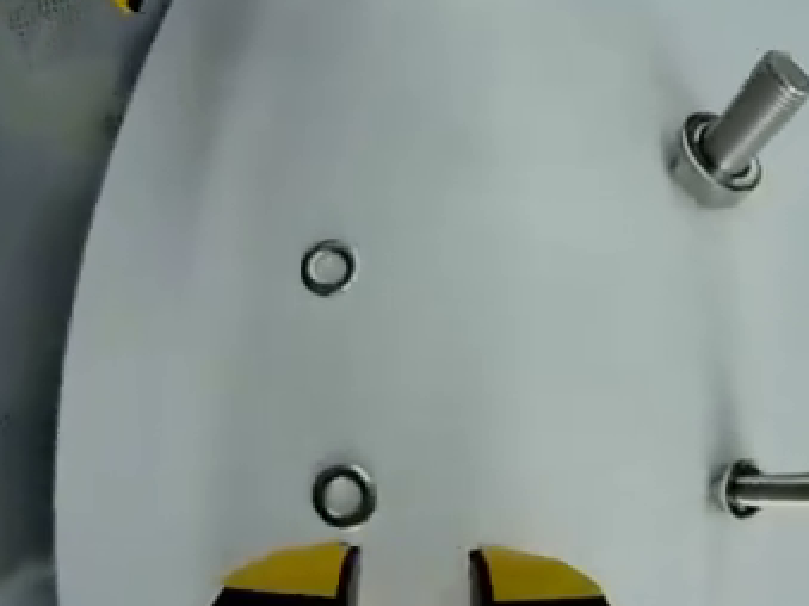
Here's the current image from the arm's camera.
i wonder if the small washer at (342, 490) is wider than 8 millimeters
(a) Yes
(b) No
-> a
